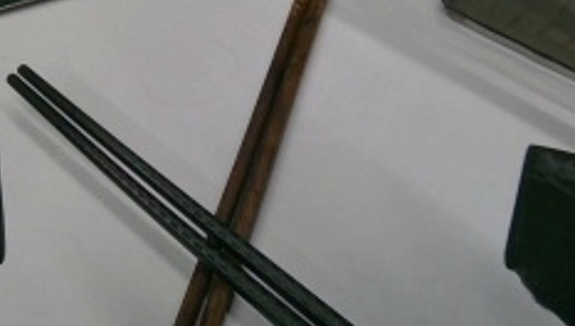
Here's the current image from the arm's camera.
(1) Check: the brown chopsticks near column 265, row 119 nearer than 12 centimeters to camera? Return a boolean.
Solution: False
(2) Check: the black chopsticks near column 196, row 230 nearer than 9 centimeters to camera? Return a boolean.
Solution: False
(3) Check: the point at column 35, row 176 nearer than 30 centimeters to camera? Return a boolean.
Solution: True
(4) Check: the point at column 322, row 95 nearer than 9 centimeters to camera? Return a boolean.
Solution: False
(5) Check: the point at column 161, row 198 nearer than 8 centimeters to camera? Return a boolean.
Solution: False
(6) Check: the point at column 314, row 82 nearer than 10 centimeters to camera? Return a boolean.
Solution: False
